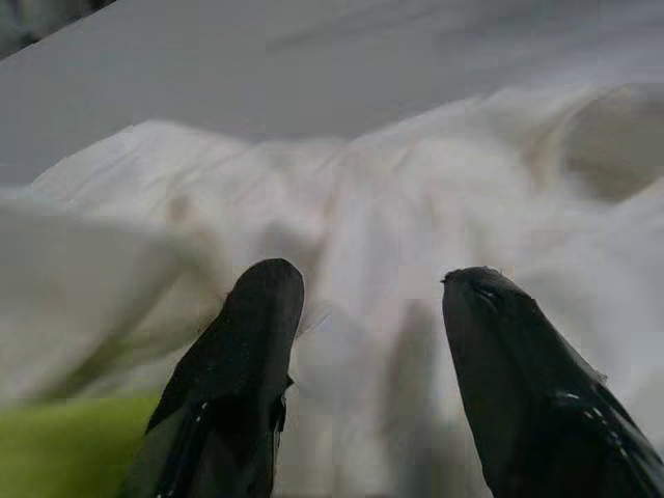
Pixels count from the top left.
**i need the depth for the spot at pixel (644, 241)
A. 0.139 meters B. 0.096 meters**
A

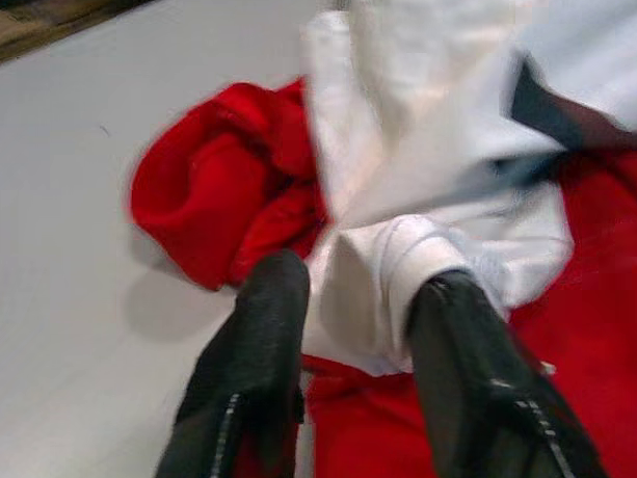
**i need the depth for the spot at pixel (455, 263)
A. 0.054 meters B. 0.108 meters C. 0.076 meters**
C

